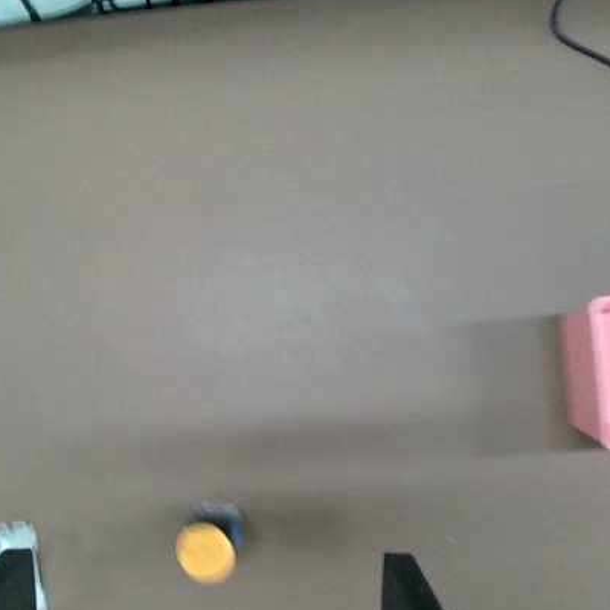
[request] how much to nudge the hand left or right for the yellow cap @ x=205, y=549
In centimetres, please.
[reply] Roughly 2.2 centimetres left for the yellow cap @ x=205, y=549.
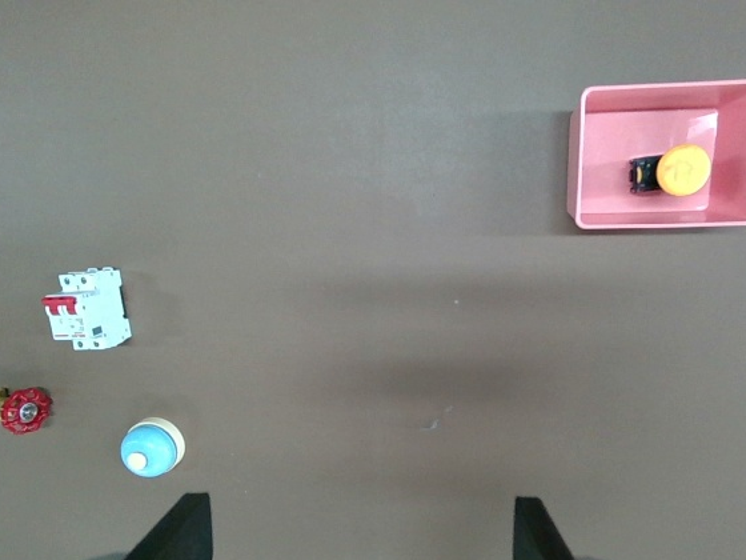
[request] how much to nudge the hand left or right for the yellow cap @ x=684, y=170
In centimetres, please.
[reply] Roughly 23.1 centimetres right for the yellow cap @ x=684, y=170.
